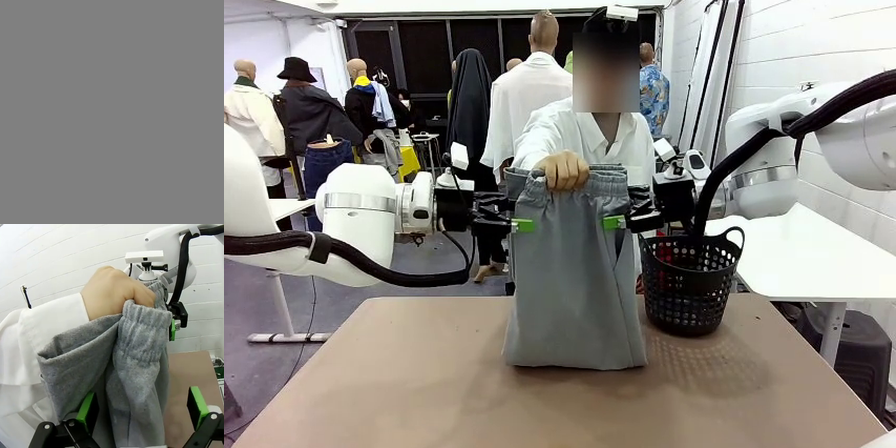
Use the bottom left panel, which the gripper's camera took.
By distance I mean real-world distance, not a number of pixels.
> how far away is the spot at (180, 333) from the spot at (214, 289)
approximately 2 feet
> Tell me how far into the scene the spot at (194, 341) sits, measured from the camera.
approximately 6 feet
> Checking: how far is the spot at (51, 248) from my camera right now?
approximately 6 feet
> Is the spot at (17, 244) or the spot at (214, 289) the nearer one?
the spot at (214, 289)
